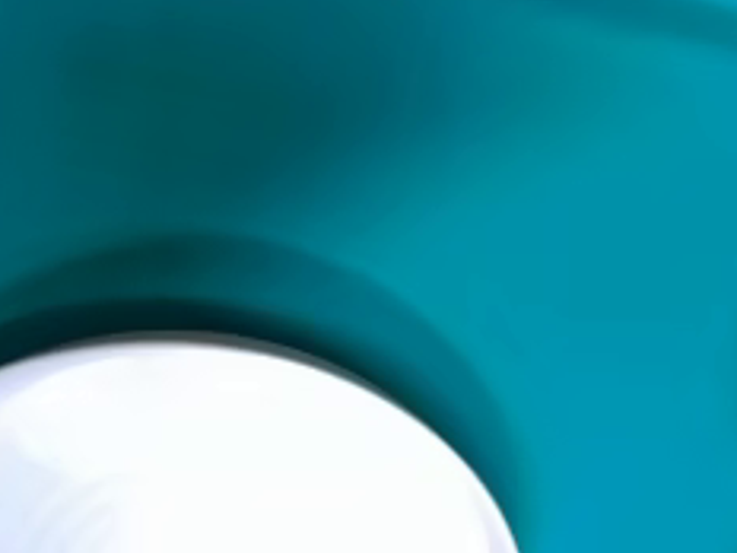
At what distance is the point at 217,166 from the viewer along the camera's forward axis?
0.251m

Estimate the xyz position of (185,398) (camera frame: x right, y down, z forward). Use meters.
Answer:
(-0.046, 0.031, 0.275)

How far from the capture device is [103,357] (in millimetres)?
262

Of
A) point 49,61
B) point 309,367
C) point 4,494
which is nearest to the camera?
point 49,61

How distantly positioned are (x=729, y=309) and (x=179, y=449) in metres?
0.150

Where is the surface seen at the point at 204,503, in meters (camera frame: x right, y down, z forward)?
(-0.043, 0.060, 0.291)

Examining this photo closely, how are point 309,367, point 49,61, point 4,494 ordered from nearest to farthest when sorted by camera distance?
point 49,61, point 309,367, point 4,494

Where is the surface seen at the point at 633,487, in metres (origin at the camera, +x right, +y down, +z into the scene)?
(0.076, 0.060, 0.297)

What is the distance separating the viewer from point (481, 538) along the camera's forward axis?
0.291 m

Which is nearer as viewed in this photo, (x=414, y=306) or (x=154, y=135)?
(x=154, y=135)

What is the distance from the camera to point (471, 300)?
0.269 meters

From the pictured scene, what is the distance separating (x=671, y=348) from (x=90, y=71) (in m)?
0.164

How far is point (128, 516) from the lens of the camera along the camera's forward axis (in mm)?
293

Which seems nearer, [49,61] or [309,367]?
[49,61]

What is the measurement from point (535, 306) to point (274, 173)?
76 millimetres

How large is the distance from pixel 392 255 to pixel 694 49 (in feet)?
0.297

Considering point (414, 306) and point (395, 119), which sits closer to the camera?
point (395, 119)

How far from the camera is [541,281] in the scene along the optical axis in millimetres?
267

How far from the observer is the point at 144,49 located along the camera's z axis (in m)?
0.238

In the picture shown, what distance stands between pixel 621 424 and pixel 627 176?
0.074 meters

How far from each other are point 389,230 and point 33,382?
0.309ft

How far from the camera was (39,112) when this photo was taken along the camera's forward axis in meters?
0.245

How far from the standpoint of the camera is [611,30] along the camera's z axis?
238 millimetres
